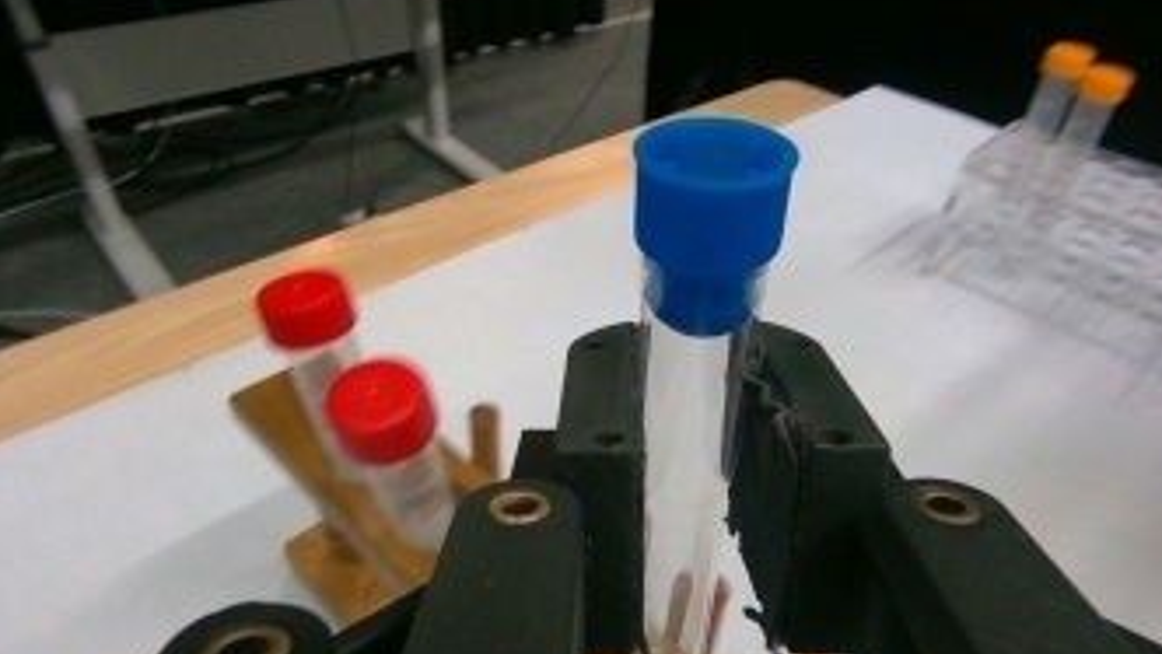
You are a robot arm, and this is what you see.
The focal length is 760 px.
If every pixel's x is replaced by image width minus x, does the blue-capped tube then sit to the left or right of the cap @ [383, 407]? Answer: left
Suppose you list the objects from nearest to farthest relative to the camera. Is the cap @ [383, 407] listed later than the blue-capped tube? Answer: yes
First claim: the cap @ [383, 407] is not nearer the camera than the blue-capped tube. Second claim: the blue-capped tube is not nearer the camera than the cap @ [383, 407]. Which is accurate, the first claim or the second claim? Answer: the first claim
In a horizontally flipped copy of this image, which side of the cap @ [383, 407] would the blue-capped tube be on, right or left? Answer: left
